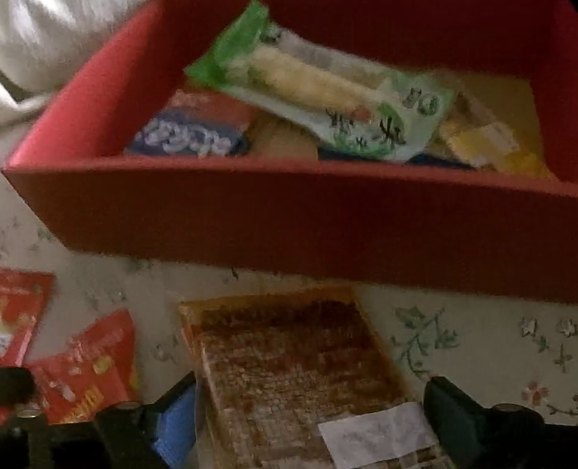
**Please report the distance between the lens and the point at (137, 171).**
0.183 m

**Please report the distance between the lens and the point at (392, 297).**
0.212 m

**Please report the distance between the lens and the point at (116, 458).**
0.070 m

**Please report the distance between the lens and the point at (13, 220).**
0.295 m

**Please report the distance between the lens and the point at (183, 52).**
0.336 m

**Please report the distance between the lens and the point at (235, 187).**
0.177 m

